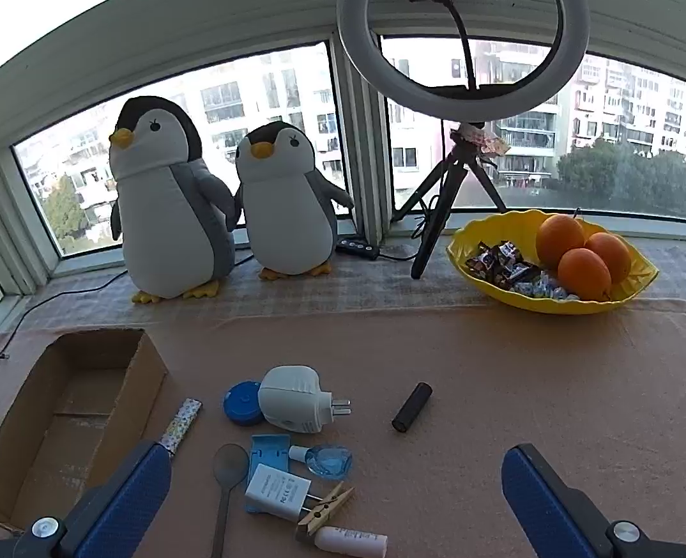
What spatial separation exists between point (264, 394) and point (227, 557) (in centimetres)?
14.8

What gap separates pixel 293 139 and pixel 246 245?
8.92 inches

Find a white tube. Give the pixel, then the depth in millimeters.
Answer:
[349, 542], 242 millimeters

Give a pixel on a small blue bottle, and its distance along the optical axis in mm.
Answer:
(327,459), 308 mm

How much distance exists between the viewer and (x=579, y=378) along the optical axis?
35.5cm

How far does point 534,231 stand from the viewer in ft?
1.77

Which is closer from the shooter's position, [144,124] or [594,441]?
[594,441]

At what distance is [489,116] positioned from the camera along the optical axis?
402 mm

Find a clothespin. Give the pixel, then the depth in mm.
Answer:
[327,510], 265 mm

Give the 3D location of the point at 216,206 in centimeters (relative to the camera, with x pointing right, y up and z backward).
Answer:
(-17.5, 10.4, -52.5)

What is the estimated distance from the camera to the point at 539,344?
1.316ft

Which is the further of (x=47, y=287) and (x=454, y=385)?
(x=47, y=287)

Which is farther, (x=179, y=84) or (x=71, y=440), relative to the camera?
(x=179, y=84)

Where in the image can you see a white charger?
(277,491)

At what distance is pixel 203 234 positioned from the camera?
20.60 inches

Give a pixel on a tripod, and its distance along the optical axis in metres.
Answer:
(461, 34), 0.353 metres

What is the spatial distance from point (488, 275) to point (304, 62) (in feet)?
1.25

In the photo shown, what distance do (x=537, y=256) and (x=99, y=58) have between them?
2.273ft

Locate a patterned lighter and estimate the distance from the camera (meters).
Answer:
(181, 425), 0.356 meters

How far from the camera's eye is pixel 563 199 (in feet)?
1.95

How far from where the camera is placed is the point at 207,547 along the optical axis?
25.7 cm

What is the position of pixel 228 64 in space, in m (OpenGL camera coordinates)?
(-0.161, 0.316, -0.495)

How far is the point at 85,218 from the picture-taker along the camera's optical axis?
661 millimetres
